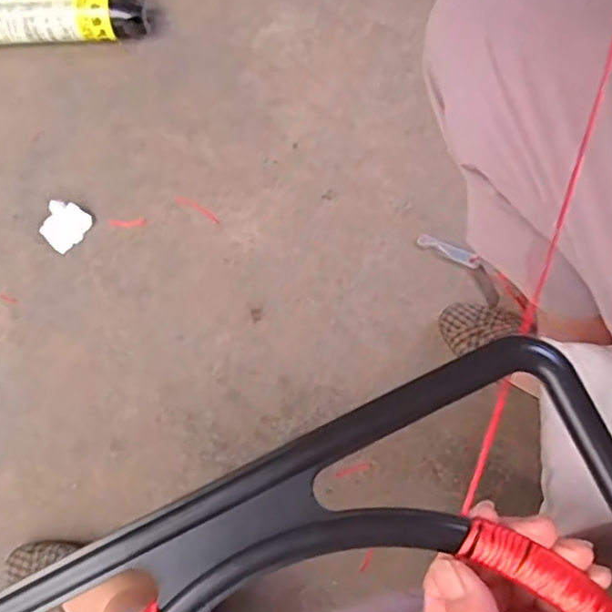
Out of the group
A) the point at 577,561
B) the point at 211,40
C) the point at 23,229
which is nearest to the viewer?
the point at 577,561

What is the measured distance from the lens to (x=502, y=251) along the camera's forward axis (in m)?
0.590

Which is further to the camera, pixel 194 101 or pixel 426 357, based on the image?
pixel 194 101

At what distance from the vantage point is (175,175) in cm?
91.6

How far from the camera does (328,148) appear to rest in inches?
35.69

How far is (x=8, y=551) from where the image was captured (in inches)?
30.35

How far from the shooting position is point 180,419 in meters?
0.811

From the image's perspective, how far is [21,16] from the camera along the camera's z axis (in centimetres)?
94.9

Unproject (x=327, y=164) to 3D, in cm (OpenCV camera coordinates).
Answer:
(3.1, -20.0, 90.0)

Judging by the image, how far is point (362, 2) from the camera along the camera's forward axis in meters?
0.989

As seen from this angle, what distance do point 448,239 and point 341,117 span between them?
0.238 metres

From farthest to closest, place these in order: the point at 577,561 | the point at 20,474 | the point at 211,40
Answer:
the point at 211,40
the point at 20,474
the point at 577,561

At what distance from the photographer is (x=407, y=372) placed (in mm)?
813

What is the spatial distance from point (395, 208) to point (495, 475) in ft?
1.247

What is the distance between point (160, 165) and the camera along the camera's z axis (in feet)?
3.024

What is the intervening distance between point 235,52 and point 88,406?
0.557 m

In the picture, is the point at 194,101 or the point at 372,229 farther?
the point at 194,101

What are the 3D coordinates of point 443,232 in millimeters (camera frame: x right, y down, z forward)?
(188, -100, 864)

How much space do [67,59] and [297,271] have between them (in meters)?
0.489

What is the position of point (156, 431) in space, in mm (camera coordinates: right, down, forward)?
(-194, 162, 808)

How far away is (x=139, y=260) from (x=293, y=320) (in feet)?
0.766

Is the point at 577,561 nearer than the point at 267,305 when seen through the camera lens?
Yes

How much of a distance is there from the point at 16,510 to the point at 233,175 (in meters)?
0.530
